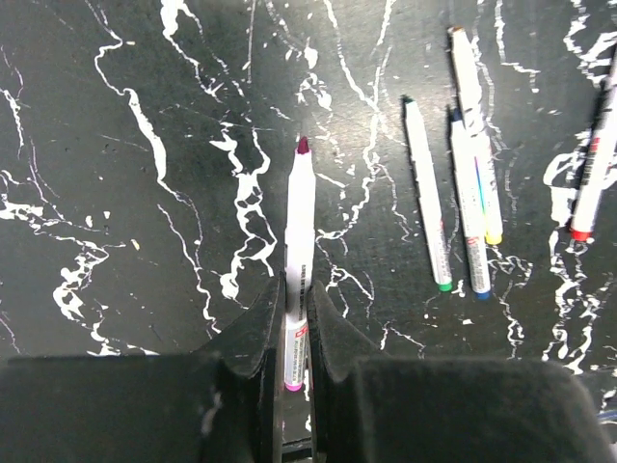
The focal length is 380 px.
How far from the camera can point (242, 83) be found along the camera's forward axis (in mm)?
187

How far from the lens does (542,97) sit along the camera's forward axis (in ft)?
0.66

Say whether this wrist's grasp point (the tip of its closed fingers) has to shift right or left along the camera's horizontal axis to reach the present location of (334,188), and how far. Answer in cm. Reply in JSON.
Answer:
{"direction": "right", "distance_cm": 2.0}

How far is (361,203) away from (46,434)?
0.21 metres

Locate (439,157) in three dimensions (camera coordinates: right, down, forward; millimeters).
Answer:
(78, -43, 215)

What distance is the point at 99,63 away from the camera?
17.8 cm

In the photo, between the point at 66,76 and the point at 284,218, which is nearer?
the point at 66,76

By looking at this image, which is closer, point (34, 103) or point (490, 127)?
point (34, 103)

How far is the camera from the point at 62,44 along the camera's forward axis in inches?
6.81

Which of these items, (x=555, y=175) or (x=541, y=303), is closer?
(x=555, y=175)

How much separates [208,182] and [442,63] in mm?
137

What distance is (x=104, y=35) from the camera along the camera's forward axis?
0.17 metres

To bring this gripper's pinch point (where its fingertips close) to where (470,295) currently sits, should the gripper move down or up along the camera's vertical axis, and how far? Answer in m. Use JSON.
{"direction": "down", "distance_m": 0.025}

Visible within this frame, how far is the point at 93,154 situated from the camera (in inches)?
7.85

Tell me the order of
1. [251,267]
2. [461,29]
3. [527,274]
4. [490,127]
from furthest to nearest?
[527,274] > [251,267] > [490,127] > [461,29]

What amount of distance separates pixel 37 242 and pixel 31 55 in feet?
0.34

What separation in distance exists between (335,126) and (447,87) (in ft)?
0.20

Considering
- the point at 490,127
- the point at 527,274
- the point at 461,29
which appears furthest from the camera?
the point at 527,274

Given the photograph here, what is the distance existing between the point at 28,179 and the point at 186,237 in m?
0.09

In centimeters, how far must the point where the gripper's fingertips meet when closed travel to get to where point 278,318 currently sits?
5.2

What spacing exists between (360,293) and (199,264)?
109 mm

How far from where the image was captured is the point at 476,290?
256 millimetres

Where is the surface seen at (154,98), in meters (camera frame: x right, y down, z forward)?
(-0.073, -0.067, 0.188)

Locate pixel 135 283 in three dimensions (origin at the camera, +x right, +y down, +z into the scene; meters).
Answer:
(-0.107, 0.032, 0.242)

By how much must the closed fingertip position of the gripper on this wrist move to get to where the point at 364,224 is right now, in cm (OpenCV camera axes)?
(4.1, -2.5, 8.4)

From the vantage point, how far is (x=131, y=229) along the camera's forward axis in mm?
222

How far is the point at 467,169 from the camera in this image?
211mm
